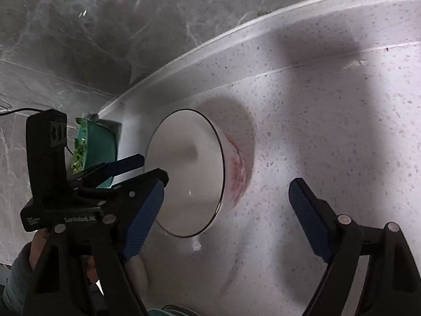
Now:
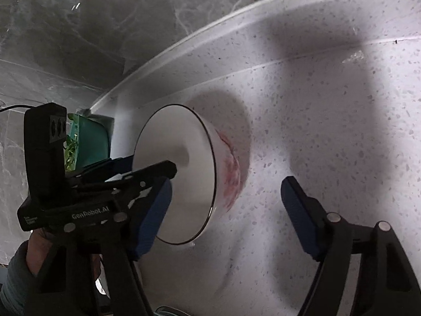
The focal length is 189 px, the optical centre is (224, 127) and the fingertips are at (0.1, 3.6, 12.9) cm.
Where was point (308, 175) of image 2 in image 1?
[307, 173]
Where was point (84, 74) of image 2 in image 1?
[95, 80]
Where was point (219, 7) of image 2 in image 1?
[226, 21]
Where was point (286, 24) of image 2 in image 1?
[286, 37]
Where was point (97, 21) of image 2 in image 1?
[112, 31]
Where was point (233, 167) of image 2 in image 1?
[239, 166]
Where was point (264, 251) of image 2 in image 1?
[267, 245]
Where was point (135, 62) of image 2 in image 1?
[145, 70]
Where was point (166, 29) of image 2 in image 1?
[177, 40]
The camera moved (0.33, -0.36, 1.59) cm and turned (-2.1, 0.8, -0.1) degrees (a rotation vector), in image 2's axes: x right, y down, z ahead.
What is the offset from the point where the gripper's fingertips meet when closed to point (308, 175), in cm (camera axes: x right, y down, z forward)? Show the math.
In image 1: (307, 173)
Lens distortion: too large to triangulate
Depth by eye ≈ 12.8 cm
Right of the camera ≈ 6.3 cm
Down from the camera ≈ 3.6 cm
From the fingertips = (right, down, depth) - fingertips = (6.3, 3.6, 12.8) - (0.1, 3.6, 12.9) = (6.2, 0.0, -0.1) cm
Between the fingers? no
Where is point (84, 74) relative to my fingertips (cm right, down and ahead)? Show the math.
In image 1: (95, 80)
Lens distortion: too large to triangulate
Depth by eye ≈ 20.1 cm
Right of the camera ≈ -19.3 cm
Down from the camera ≈ -7.3 cm
From the fingertips = (right, down, depth) - fingertips = (-19.3, -7.3, 20.1) - (0.1, 3.6, 12.9) = (-19.4, -10.9, 7.2) cm
Between the fingers? no
